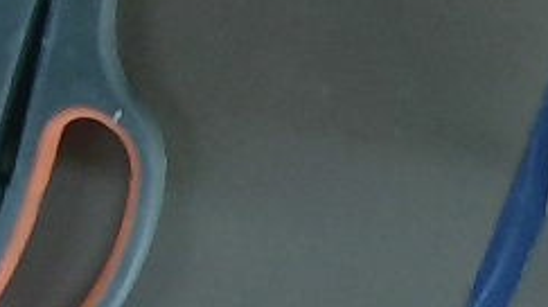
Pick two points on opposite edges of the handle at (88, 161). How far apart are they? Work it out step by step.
Physical size ≈ 3.0 cm
Edge pixels: (20, 141), (162, 184)
Apparent size = sqrt((162 - 20)^2 + (184 - 141)^2) = 148 px
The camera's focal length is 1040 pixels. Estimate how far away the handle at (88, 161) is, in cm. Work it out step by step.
Depth = focal length * physical size / apparent size = 1040 * 3.0 / 148 = 21.1 cm
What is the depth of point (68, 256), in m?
0.224
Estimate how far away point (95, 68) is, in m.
0.208
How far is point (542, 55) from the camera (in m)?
0.212
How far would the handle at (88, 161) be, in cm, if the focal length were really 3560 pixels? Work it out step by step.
Depth = focal length * physical size / apparent size = 3560 * 3.0 / 148 = 72.2 cm
